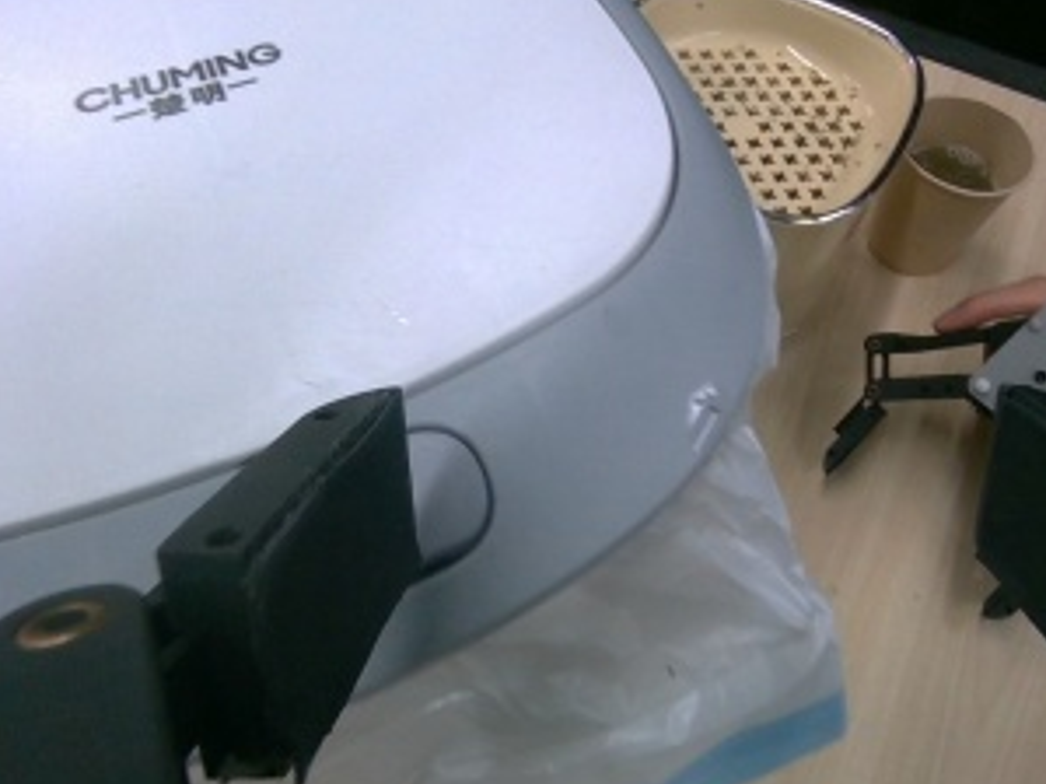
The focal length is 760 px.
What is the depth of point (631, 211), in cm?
13.9
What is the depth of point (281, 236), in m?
0.131
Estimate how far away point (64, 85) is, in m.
0.144
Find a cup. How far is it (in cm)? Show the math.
Position in the image: (963, 162)
Endpoints: (905, 272), (992, 108)
Span in the image = √((992 − 905)² + (272 − 108)²) = 186 px
True span ≈ 9.8 cm
Depth = focal length × true span ÷ span in the image = 760 × 9.8 ÷ 186 = 40.0 cm
